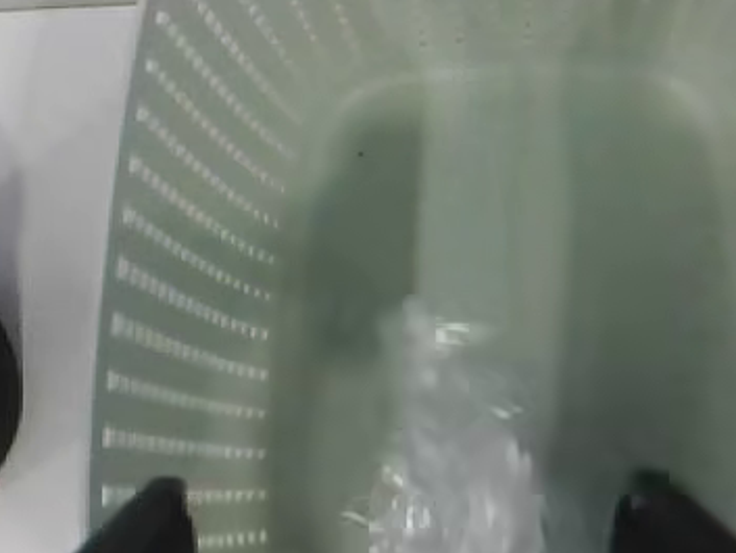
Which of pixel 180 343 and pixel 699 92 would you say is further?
pixel 699 92

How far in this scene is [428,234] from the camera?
11.14 inches

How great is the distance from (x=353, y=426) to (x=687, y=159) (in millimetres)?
115

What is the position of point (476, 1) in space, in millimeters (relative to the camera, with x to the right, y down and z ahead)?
(29, -73, 270)

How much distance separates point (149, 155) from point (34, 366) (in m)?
0.102

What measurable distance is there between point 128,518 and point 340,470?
0.170 m

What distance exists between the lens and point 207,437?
24.8 centimetres

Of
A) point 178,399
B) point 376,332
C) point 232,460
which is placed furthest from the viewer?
point 376,332

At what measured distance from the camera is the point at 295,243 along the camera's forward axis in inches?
11.29

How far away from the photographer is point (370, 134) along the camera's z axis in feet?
0.959

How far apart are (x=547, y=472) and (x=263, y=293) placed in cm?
8.9

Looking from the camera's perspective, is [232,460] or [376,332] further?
[376,332]

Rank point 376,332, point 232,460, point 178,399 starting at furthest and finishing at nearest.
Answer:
point 376,332, point 232,460, point 178,399

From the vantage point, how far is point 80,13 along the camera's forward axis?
0.324 m

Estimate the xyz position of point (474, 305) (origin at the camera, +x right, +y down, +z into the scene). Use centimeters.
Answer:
(2.9, 0.8, 27.6)

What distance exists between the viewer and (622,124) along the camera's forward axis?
0.914 ft

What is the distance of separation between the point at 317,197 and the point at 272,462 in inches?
2.94

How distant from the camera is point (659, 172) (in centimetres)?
27.5

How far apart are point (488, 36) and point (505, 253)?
0.060 m

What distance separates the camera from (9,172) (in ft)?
1.036

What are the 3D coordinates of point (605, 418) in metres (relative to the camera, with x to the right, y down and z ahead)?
(0.062, 0.037, 0.263)

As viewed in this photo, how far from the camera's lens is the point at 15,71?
32.3 cm

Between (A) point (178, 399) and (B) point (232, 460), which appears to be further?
(B) point (232, 460)
